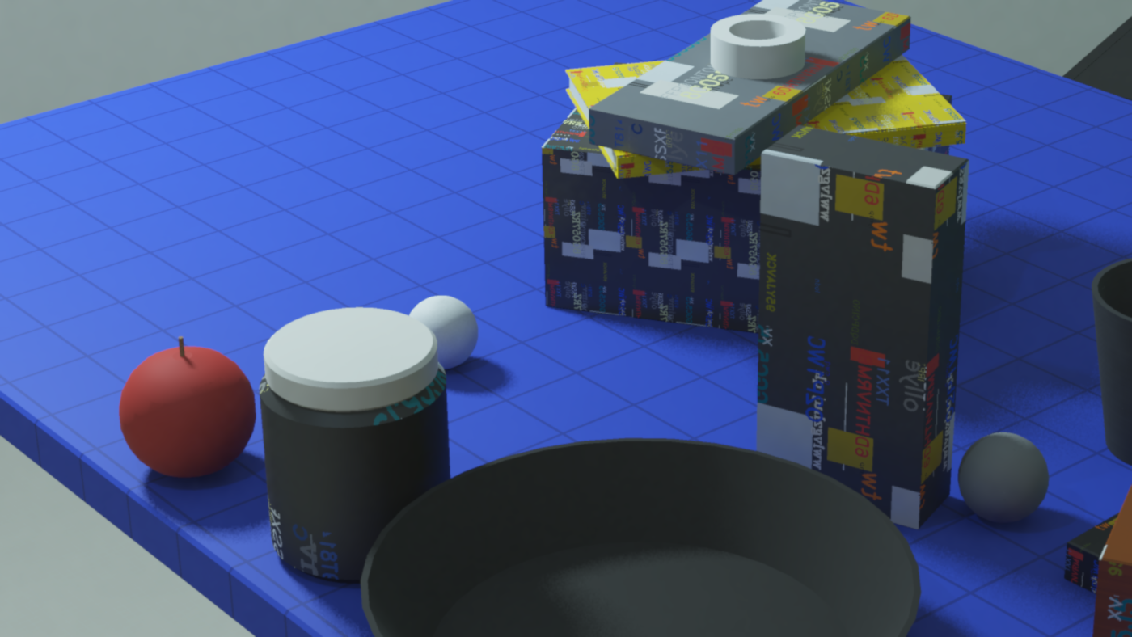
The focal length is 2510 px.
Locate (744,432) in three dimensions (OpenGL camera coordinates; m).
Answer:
(0.091, -0.058, -1.282)

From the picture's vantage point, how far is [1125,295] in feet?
4.136

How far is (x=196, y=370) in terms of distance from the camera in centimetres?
122.4

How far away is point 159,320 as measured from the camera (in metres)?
1.410

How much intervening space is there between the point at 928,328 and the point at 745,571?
0.140m

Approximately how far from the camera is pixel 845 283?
3.800 feet

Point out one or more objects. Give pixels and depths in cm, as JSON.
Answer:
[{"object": "box", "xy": [747, 111], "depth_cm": 132.1}]

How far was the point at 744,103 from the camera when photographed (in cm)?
133.2

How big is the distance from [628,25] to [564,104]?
0.531 ft

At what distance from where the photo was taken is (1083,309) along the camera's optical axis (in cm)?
140.1

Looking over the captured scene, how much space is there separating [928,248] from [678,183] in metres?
0.254

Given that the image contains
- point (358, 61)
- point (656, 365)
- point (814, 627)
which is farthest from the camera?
point (358, 61)

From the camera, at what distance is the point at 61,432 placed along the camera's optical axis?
4.250 ft

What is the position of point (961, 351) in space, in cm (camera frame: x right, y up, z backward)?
(21.4, -1.8, -135.8)

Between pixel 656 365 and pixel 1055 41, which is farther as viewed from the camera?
pixel 1055 41

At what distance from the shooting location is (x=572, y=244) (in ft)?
4.571

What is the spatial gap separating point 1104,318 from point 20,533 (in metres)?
2.061

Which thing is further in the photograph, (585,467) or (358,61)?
(358,61)
